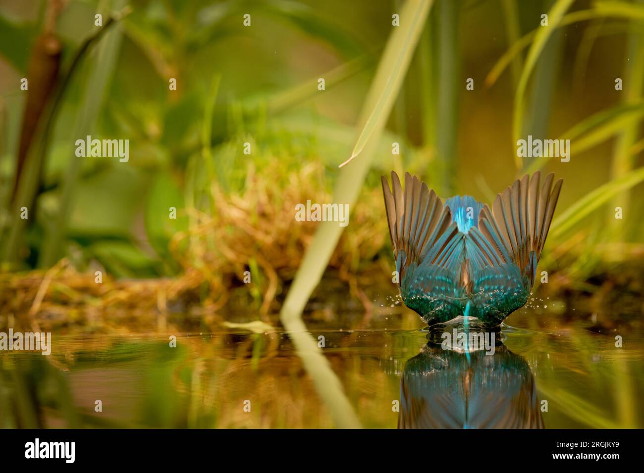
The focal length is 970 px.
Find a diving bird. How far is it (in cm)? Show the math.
Location: (468, 248)
Edge pixels: (396, 260), (547, 232)
Size in pixels = sqrt((547 - 396)**2 + (260 - 232)**2) = 154 px
Physical size ~ 7.0 cm
Distance = focal length * physical size / size in pixels = 970 * 7.0 / 154 = 44.1 cm
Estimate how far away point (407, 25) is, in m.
0.532
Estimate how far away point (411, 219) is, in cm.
44.6
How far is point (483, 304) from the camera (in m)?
0.442
